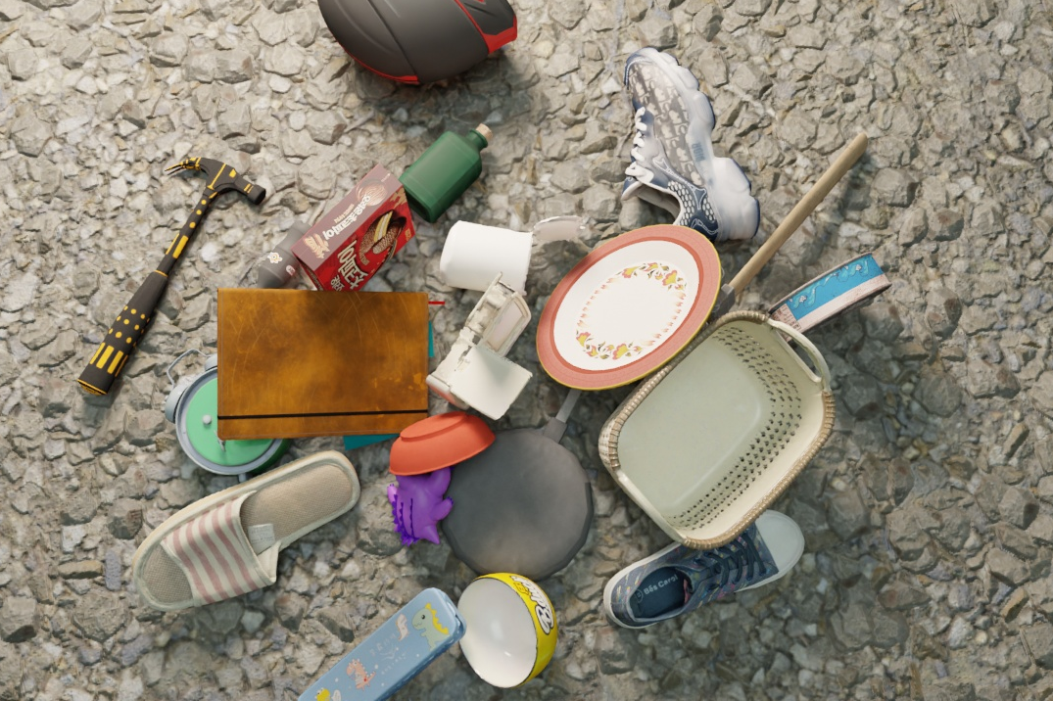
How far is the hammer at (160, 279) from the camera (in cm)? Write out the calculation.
Edge pixels: (246, 177), (79, 385)
Actual size parallel to the image plane ≈ 32.1 cm
Apparent size = sqrt((246 - 79)^2 + (385 - 177)^2) = 267 px
Focal length ≈ 900 px
Distance from the camera = focal length * actual size / apparent size = 900 * 32.1 / 267 = 108.2 cm
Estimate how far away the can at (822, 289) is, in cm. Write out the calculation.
Edge pixels: (775, 320), (879, 266)
Actual size parallel to the image plane ≈ 13.3 cm
Apparent size = sqrt((879 - 775)^2 + (320 - 266)^2) = 117 px
Distance from the camera = focal length * actual size / apparent size = 900 * 13.3 / 117 = 102.3 cm
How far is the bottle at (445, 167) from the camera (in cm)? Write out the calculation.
Edge pixels: (410, 204), (488, 127)
Actual size parallel to the image plane ≈ 13.3 cm
Apparent size = sqrt((488 - 410)^2 + (204 - 127)^2) = 110 px
Distance from the camera = focal length * actual size / apparent size = 900 * 13.3 / 110 = 108.8 cm
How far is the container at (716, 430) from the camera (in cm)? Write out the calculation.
Edge pixels: (809, 340), (640, 509)
Actual size parallel to the image plane ≈ 25.9 cm
Apparent size = sqrt((809 - 640)^2 + (509 - 340)^2) = 239 px
Distance from the camera = focal length * actual size / apparent size = 900 * 25.9 / 239 = 97.5 cm
